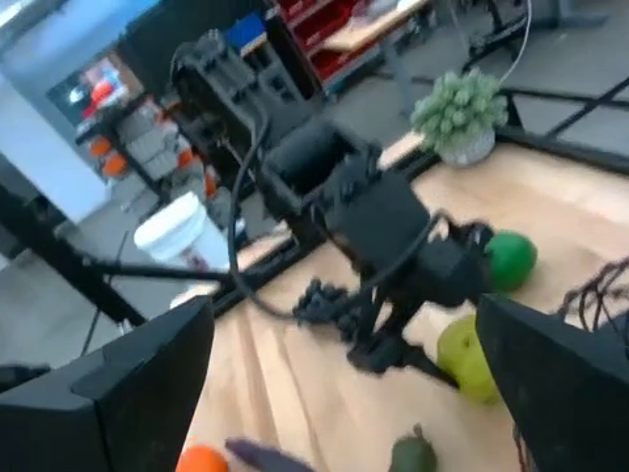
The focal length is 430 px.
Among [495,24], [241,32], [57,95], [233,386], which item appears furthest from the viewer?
[57,95]

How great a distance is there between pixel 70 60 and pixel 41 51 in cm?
29.3

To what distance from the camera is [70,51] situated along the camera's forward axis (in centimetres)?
459.0

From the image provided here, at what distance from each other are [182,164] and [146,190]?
0.37 m

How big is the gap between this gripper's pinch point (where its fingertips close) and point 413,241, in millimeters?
200

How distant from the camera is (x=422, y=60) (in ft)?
12.82

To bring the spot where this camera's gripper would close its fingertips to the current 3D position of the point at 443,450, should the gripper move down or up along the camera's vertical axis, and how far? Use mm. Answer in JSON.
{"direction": "down", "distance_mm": 182}

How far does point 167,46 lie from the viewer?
13.509 feet

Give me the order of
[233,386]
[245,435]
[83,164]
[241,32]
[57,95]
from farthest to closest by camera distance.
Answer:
[83,164], [57,95], [241,32], [233,386], [245,435]

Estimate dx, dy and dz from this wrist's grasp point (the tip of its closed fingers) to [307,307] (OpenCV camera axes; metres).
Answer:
(-0.019, 0.084, 0.502)

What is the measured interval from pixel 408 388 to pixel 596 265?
24.2 cm

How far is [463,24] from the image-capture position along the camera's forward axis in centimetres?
341.9

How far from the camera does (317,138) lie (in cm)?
36.1

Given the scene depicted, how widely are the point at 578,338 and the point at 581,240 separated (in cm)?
48.9

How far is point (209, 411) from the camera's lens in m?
0.61

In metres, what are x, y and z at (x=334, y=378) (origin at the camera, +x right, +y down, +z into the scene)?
(0.025, 0.180, 0.535)

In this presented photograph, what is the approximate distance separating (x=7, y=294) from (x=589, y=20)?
6295 mm

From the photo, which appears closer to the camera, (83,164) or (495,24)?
(495,24)

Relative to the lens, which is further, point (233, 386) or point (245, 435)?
point (233, 386)

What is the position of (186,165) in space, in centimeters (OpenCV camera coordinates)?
(-89.2, -48.7, 292.2)

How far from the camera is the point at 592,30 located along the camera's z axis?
266.9cm

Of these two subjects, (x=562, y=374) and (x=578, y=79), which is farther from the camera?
(x=578, y=79)

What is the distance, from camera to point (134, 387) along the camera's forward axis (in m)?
0.07

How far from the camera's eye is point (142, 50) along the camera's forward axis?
13.412ft

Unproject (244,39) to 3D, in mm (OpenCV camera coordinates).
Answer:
(-666, -1847, 3973)

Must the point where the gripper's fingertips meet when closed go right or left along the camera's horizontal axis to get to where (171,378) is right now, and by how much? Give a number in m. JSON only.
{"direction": "left", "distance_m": 0.035}

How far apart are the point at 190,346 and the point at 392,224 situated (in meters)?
0.23
